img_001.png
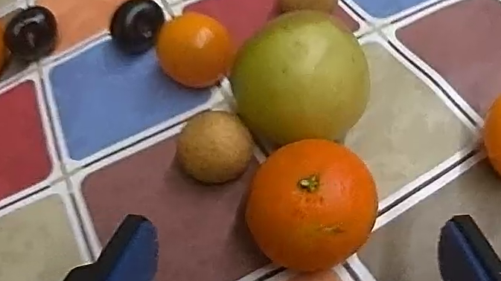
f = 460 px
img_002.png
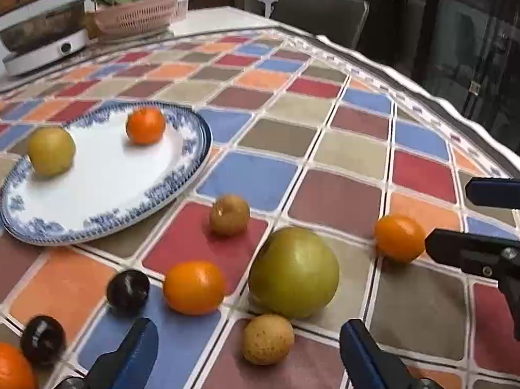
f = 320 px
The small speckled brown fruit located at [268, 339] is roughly 2.6 centimetres across.
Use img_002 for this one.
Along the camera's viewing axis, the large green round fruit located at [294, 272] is 15.0 centimetres out.
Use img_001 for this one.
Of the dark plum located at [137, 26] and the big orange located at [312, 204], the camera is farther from the dark plum.
